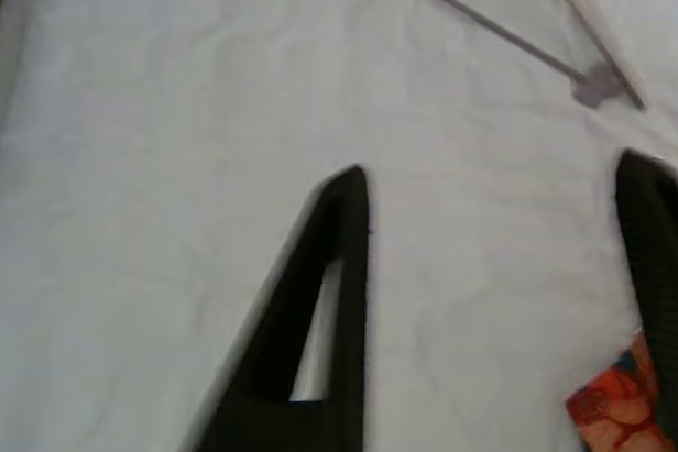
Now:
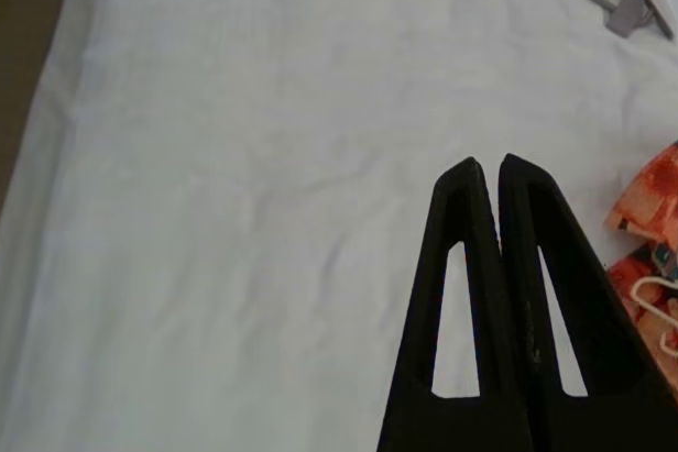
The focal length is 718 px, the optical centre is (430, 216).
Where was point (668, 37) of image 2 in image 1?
[640, 109]
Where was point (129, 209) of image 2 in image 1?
[47, 319]
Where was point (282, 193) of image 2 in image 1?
[222, 294]
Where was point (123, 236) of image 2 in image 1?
[40, 351]
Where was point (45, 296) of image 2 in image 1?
out of view
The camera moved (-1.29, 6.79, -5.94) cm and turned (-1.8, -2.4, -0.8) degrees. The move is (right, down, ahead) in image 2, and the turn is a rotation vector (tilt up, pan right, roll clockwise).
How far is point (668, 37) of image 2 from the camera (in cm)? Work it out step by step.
In image 1: (640, 109)
Lens distortion: small
Without the rotation = (640, 109) rotated by (1.8, 2.4, 0.8) degrees = (676, 87)
Disparity in y = 87 − 37 = 50 px
Pixels from centre = 87 − 216 = -129 px
Depth = (focal length × move down − pixels from centre × move ahead) ÷ disparity = (718 × 6.79 − (-129) × (-5.94)) ÷ 50 = (4875.22 − 766.26) ÷ 50 = 4108.96 ÷ 50 = 82.2 cm
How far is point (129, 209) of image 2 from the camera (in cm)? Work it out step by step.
In image 1: (47, 319)
Lens distortion: small
Without the rotation = (47, 319) rotated by (1.8, 2.4, 0.8) degrees = (85, 289)
Disparity in y = 289 − 209 = 80 px
Pixels from centre = 289 − 216 = 73 px
Depth = (focal length × move down − pixels from centre × move ahead) ÷ disparity = (718 × 6.79 − 73 × (-5.94)) ÷ 80 = (4875.22 − (-433.62)) ÷ 80 = 5308.84 ÷ 80 = 66.4 cm
